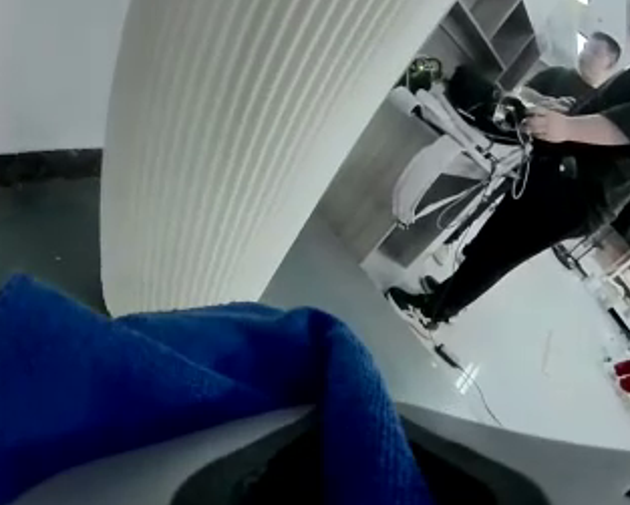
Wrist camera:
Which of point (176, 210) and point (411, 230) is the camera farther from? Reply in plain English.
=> Point (411, 230) is further away.
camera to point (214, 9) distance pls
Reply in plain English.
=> Somewhere near 177 mm.
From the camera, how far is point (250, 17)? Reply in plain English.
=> It's roughly 183 mm from the lens.
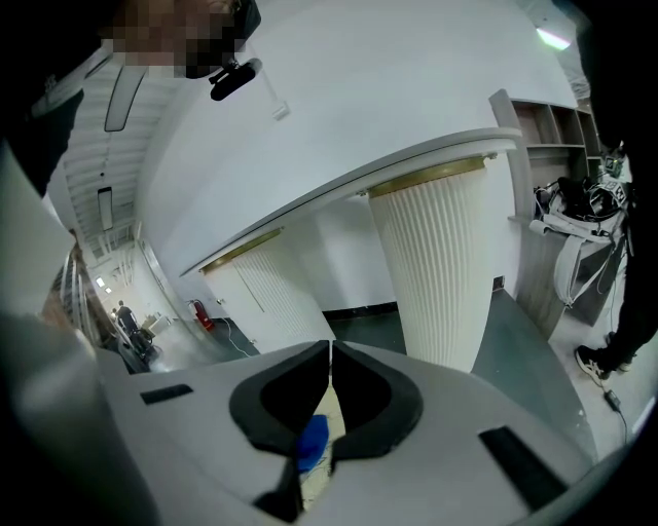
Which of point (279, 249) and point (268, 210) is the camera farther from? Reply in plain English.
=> Point (279, 249) is further away.
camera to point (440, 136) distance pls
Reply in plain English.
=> Somewhere near 118 mm.
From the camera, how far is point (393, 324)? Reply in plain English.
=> It's roughly 841 mm from the lens.
